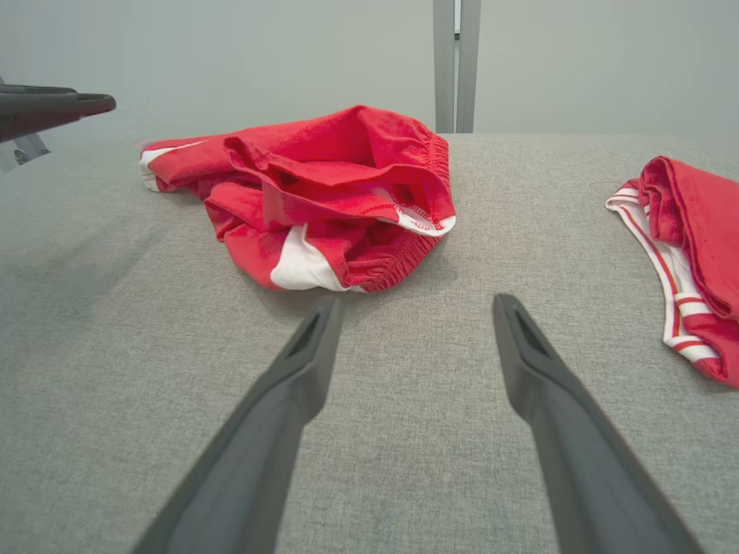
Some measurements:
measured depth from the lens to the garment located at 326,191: 23.4 centimeters.
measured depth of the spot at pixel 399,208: 22.8 centimeters.
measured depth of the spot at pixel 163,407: 22.0 centimeters.
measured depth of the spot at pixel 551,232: 27.3 centimeters.
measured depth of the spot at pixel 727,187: 24.6 centimeters.
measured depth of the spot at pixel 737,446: 16.2 centimeters.
